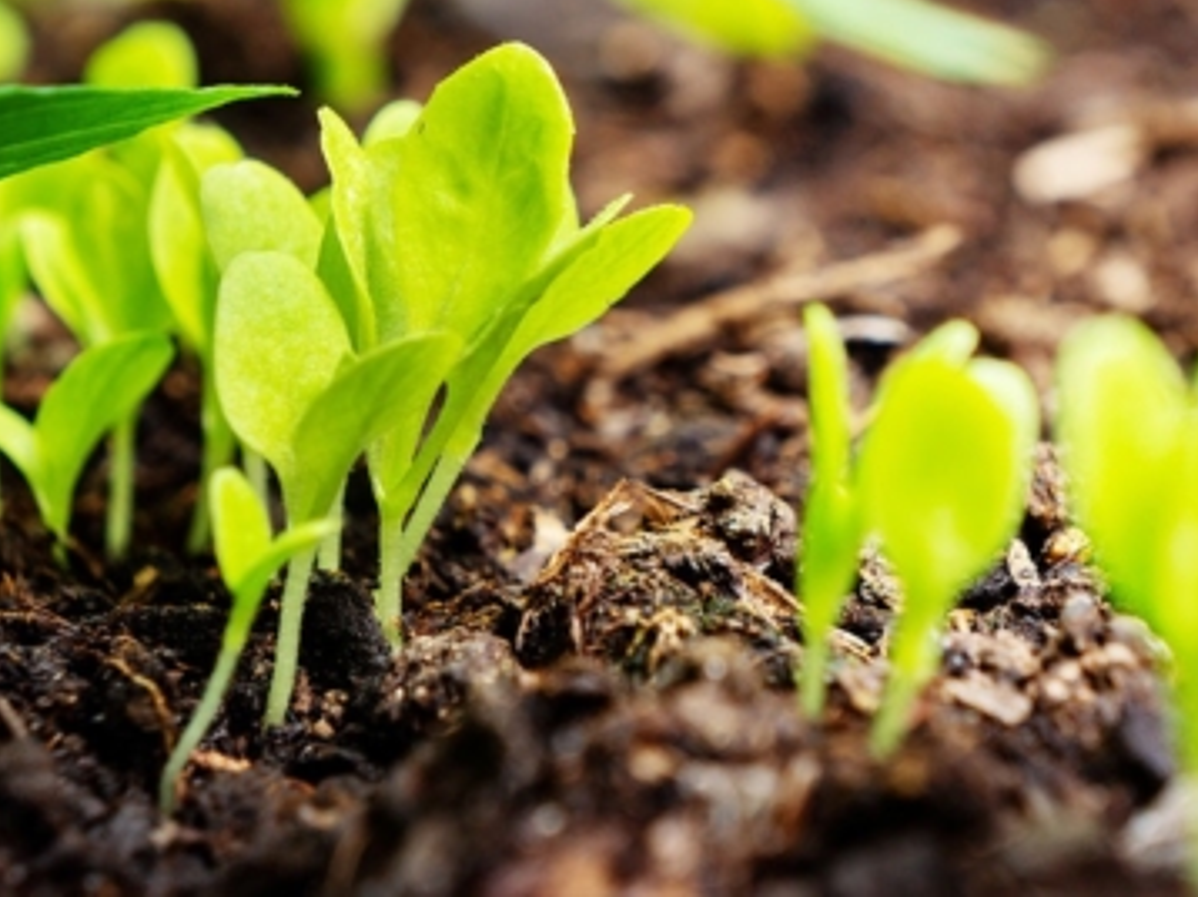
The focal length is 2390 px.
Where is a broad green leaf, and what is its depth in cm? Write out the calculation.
Position in the image: (473, 195)
Edge pixels: (419, 329), (533, 51)
Apparent size = √((533 − 419)² + (329 − 51)²) = 300 px
True size ≈ 2.7 cm
Depth = focal length × true size ÷ apparent size = 2390 × 2.7 ÷ 300 = 21.5 cm
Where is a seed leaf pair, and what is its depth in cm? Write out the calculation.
Position in the image: (911, 497)
Edge pixels: (871, 748), (948, 322)
Apparent size = √((948 − 871)² + (748 − 322)²) = 433 px
True size ≈ 3.4 cm
Depth = focal length × true size ÷ apparent size = 2390 × 3.4 ÷ 433 = 18.8 cm
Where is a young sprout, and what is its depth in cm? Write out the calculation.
Position in the image: (473, 266)
Edge pixels: (386, 627), (527, 51)
Apparent size = √((527 − 386)² + (627 − 51)²) = 593 px
True size ≈ 5.4 cm
Depth = focal length × true size ÷ apparent size = 2390 × 5.4 ÷ 593 = 21.8 cm
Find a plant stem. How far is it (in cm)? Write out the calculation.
Position in the image: (205, 707)
Edge pixels: (162, 814), (252, 604)
Apparent size = √((252 − 162)² + (814 − 604)²) = 228 px
True size ≈ 2.0 cm
Depth = focal length × true size ÷ apparent size = 2390 × 2.0 ÷ 228 = 21.0 cm
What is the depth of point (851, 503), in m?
0.20
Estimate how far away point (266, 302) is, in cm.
21.7
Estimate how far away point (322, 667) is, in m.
0.23
